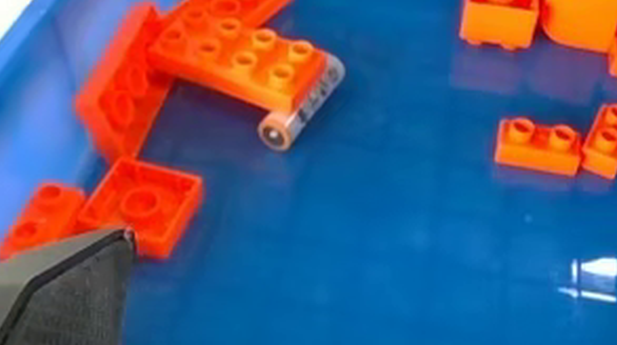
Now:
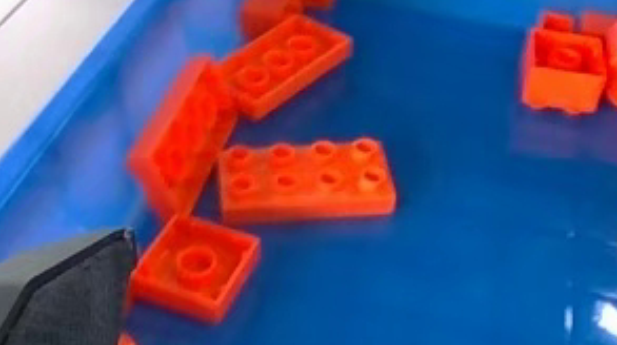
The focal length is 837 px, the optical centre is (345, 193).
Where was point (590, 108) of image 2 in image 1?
[525, 42]
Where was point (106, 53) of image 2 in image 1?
[44, 3]
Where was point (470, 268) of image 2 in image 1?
[409, 200]
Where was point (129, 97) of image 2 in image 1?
[70, 46]
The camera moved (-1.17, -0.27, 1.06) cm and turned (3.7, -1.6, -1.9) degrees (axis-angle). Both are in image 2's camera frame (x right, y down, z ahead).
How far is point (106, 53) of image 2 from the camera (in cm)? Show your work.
Same point in image 1: (44, 3)
Lens distortion: small
Corrected for the turn = (44, 3) rotated by (-3.7, 1.6, 1.9) degrees = (79, 51)
Disparity in x = 79 - 106 = -27 px
Pixels from centre = 79 - 345 = -266 px
Depth = (focal length · move right - pixels from centre · move ahead) / disparity = (837 · (-1.17) - (-266) · 1.06) / (-27) = (-979.29 - (-281.96)) / (-27) = -697.33 / (-27) = 25.8 cm
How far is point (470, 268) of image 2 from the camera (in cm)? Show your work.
Same point in image 1: (409, 200)
Lens distortion: small
Corrected for the turn = (409, 200) rotated by (-3.7, 1.6, 1.9) degrees = (432, 257)
Disparity in x = 432 - 470 = -38 px
Pixels from centre = 432 - 345 = 87 px
Depth = (focal length · move right - pixels from centre · move ahead) / disparity = (837 · (-1.17) - 87 · 1.06) / (-38) = (-979.29 - 92.22) / (-38) = -1071.51 / (-38) = 28.2 cm
